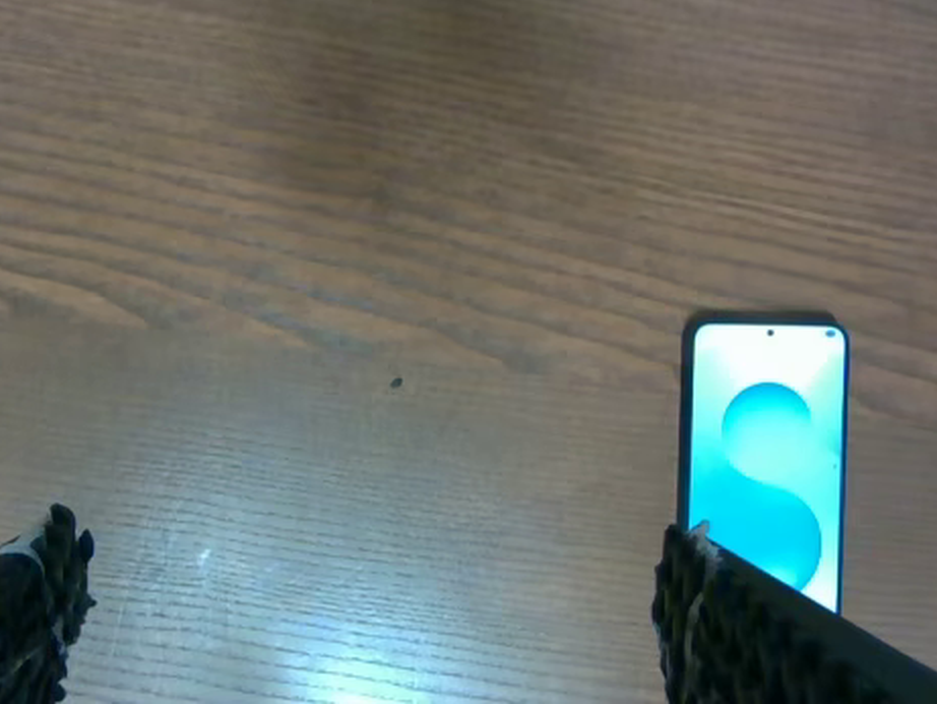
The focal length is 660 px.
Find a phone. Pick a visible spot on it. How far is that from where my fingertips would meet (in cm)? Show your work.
Where the fingertips would meet: pixel (370, 572), depth: about 9.5 cm
Phone: pixel (767, 359), depth: about 29.9 cm
Forward = object depth - fingertip depth = 29.9 - 9.5 = 20.4 cm
Right of the fingertips: about 17.9 cm
Down from the fingertips: about -2.4 cm
Distance = sqrt(forward^2 + right^2 + down^2) = sqrt(20.4^2 + 17.9^2 + (-2.4)^2) = 27.2 cm
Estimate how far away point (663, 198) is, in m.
0.305
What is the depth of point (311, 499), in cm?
29.6
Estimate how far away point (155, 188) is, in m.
0.291
